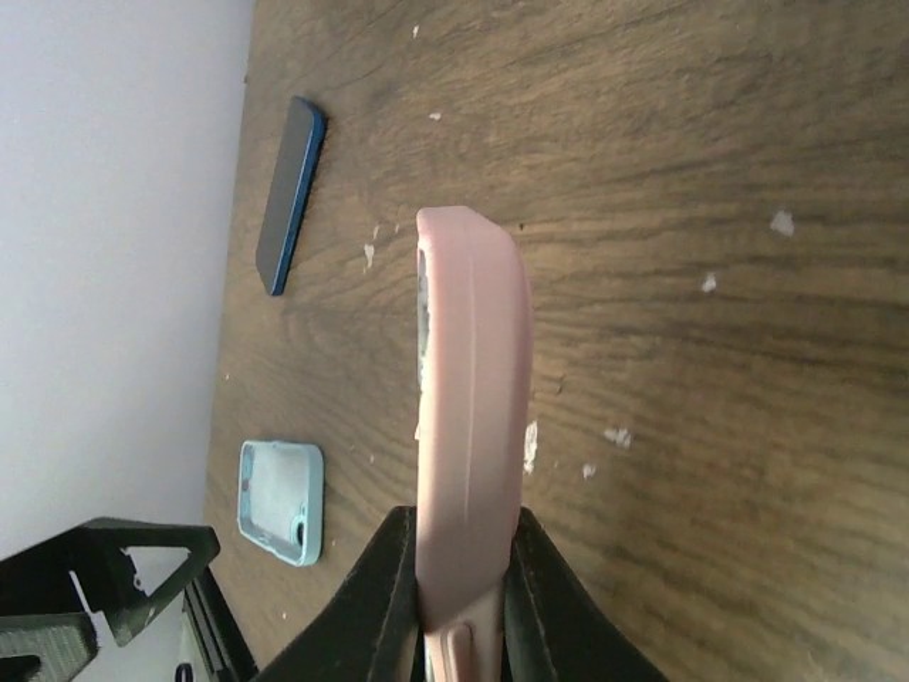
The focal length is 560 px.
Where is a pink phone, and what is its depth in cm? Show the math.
Pixel: (475, 313)
Endpoints: (419, 444), (521, 444)
Apparent size = 521 − 419 = 102 px
Actual size ≈ 1.3 cm
Depth = focal length × actual size ÷ apparent size = 560 × 1.3 ÷ 102 = 7.1 cm
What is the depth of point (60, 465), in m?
0.593
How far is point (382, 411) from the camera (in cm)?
29.5
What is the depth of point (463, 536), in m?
0.073
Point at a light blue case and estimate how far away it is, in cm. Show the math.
Pixel: (281, 475)
Endpoints: (278, 557), (281, 442)
Apparent size = √((281 − 278)² + (557 − 442)²) = 115 px
Actual size ≈ 8.0 cm
Depth = focal length × actual size ÷ apparent size = 560 × 8.0 ÷ 115 = 39.0 cm
